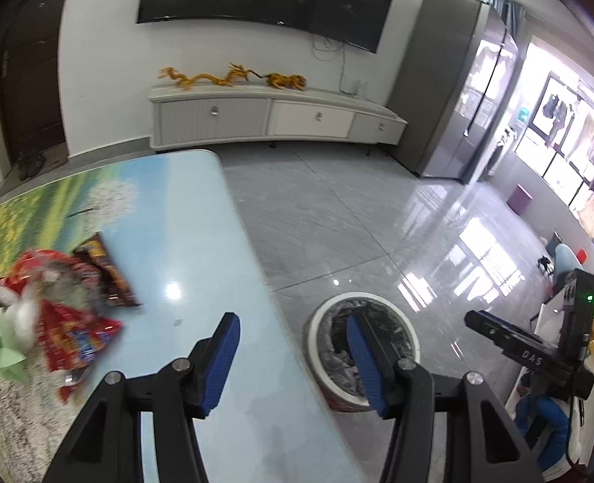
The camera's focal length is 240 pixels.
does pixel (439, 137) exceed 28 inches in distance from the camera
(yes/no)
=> Yes
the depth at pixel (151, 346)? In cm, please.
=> About 17.0 centimeters
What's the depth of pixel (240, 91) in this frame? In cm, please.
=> About 104.3 centimeters
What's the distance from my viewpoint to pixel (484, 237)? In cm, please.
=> About 149.2 centimeters
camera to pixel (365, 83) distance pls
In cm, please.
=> About 156.3 centimeters
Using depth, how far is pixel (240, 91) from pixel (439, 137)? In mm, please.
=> About 1453 millimeters
